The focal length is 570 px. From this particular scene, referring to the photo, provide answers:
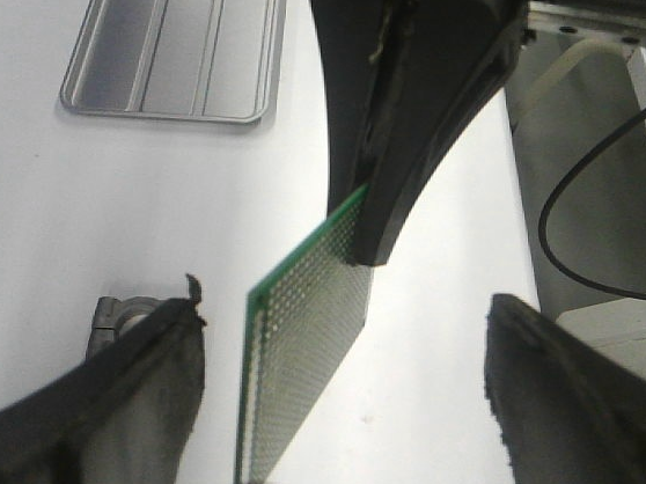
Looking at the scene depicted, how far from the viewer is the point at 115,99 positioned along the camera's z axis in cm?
41.3

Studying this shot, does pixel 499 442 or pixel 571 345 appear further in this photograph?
pixel 499 442

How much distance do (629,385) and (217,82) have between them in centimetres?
39.1

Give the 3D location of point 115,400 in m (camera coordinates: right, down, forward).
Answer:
(-0.029, 0.022, 0.081)

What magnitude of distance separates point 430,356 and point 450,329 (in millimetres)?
22

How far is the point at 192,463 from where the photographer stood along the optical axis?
31.7 cm

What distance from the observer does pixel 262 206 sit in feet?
1.259

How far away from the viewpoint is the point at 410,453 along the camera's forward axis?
0.323m

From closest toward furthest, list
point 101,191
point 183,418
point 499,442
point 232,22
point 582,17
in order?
1. point 183,418
2. point 582,17
3. point 499,442
4. point 101,191
5. point 232,22

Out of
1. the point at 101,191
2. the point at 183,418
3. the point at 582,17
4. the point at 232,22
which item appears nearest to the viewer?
the point at 183,418

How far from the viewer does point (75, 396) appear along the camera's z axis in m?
0.079

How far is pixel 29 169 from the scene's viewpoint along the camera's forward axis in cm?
38.8

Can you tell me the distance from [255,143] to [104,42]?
14.8 cm

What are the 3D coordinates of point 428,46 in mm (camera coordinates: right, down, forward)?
(24, -45, 128)

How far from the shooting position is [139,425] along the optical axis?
8.9 centimetres

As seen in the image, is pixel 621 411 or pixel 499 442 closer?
pixel 621 411

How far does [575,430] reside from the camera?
0.081 metres

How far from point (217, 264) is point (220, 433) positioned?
0.100m

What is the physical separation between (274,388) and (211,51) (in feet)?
1.222

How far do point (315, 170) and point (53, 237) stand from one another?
17.4 centimetres

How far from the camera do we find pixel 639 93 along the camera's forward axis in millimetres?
458

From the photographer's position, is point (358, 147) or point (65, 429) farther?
point (358, 147)

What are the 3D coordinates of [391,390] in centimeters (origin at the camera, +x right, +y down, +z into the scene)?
(4.0, 8.6, 33.7)
